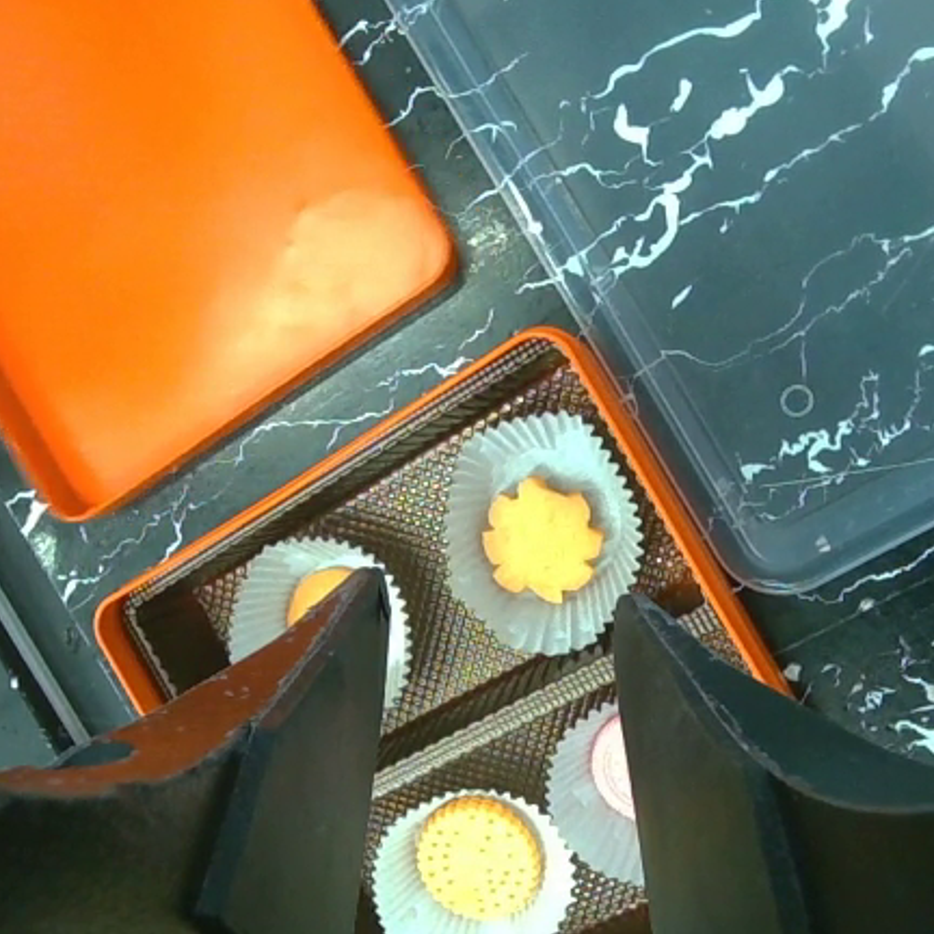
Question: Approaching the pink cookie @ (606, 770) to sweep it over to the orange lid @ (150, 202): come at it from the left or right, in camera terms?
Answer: right

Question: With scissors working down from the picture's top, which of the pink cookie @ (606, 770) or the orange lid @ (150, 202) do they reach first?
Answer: the orange lid

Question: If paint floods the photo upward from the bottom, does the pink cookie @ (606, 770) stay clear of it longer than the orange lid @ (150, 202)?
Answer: no

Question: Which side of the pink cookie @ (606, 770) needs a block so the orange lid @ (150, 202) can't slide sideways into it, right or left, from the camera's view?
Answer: left

